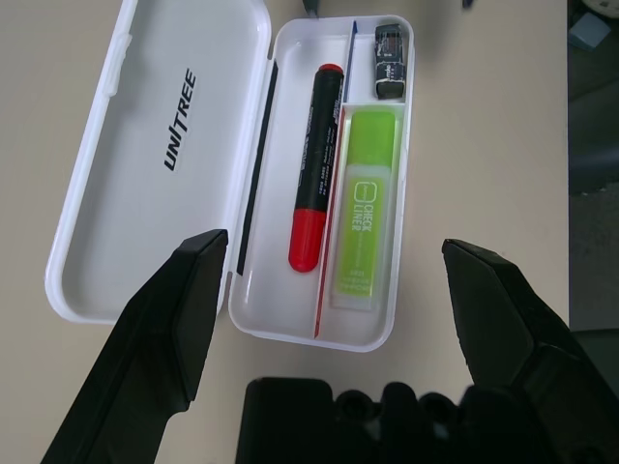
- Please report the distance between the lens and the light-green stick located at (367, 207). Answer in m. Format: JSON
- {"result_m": 0.203}
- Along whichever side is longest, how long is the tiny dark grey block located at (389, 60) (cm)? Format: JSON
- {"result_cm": 4.6}
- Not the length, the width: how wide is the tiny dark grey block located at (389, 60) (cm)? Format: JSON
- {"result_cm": 1.6}
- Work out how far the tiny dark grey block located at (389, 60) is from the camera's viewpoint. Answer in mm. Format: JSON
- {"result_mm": 222}
